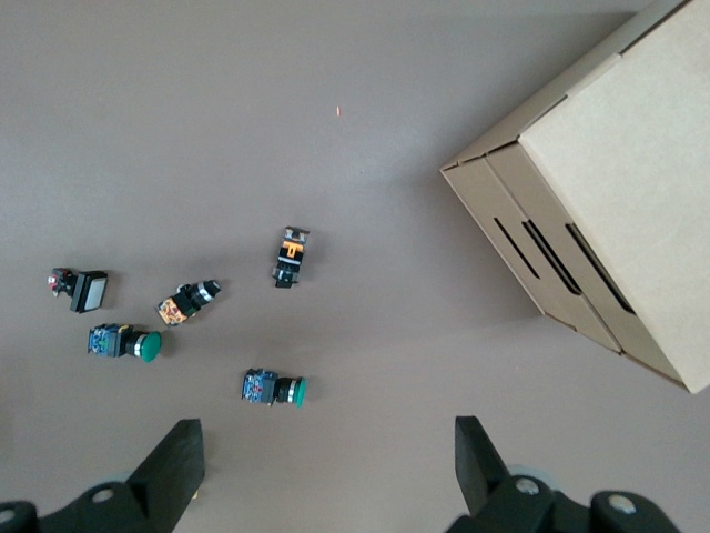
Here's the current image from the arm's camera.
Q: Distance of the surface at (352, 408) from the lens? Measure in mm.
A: 586 mm.
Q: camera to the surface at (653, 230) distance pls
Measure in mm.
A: 308 mm.
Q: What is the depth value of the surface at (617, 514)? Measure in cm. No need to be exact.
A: 9 cm.
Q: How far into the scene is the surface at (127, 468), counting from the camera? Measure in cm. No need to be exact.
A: 59 cm.
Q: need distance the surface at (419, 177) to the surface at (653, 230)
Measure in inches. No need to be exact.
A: 11 in.
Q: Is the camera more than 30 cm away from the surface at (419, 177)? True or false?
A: True.
